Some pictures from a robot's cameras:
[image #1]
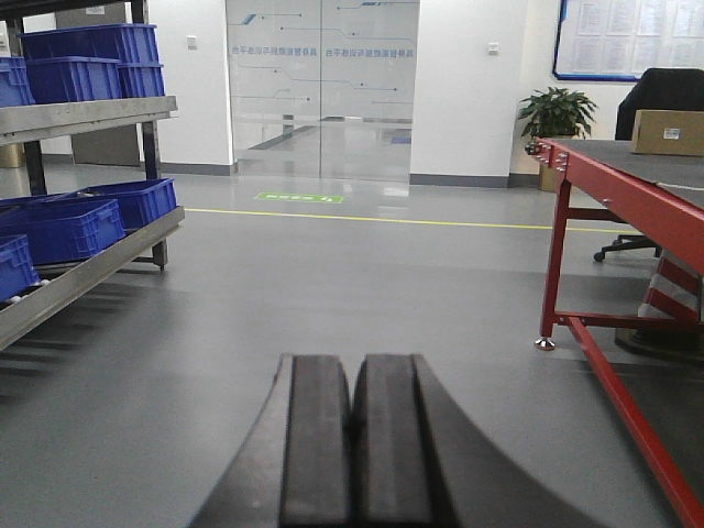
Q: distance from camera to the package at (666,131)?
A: 190cm
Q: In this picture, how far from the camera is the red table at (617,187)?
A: 144cm
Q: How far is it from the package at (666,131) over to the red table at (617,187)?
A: 65cm
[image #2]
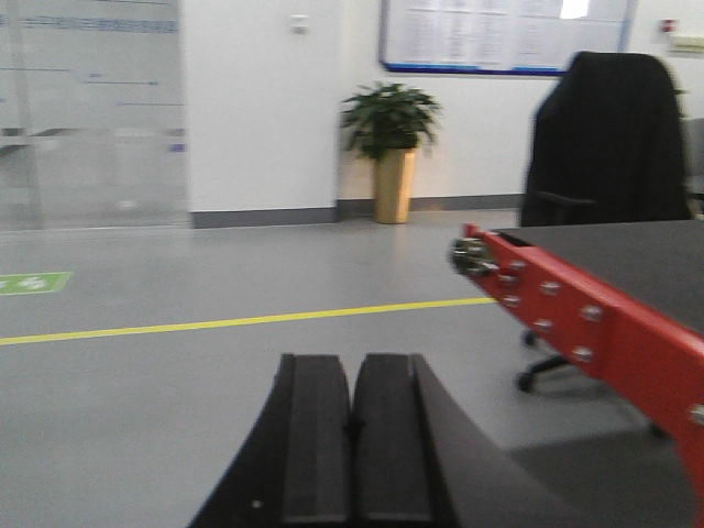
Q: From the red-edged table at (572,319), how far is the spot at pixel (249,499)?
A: 68cm
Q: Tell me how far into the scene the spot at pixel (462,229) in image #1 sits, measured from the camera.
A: 378cm
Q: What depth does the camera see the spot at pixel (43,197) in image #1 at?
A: 244cm
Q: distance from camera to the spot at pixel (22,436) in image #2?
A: 160cm
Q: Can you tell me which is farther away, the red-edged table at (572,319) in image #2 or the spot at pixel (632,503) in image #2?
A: the spot at pixel (632,503) in image #2
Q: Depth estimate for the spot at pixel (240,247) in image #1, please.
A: 330cm
